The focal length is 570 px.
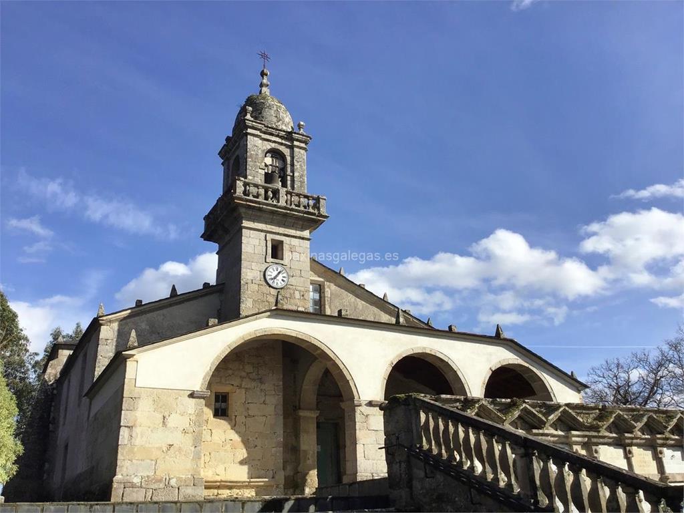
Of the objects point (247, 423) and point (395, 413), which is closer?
point (395, 413)

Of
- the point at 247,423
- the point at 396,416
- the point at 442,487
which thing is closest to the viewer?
the point at 442,487

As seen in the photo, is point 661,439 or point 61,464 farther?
point 61,464

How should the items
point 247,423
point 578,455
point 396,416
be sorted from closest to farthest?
point 578,455, point 396,416, point 247,423

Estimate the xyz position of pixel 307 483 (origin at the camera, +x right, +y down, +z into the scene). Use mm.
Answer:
(-1014, 6704, 16859)

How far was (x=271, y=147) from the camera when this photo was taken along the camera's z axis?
20984 millimetres

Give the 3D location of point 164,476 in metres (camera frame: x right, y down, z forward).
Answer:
(-3.84, 4.77, 12.39)

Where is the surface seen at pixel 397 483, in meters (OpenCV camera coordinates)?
(0.80, 3.25, 8.18)

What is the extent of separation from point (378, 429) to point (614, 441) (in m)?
5.76

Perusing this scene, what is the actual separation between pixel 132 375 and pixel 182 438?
1.81 metres

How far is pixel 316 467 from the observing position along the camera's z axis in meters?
17.3

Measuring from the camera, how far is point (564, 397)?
17.2m

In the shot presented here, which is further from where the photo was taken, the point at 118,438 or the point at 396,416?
the point at 118,438

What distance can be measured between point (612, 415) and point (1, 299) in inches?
1136

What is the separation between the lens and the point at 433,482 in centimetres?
730

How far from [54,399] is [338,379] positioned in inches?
721

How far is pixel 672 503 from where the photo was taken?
4.57 meters

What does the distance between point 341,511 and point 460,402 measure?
3.01m

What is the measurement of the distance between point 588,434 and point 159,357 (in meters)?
9.13

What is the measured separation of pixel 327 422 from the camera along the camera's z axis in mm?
18953

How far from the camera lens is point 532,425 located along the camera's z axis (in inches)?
414

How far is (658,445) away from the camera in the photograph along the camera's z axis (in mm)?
11102

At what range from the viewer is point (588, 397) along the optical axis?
116 feet
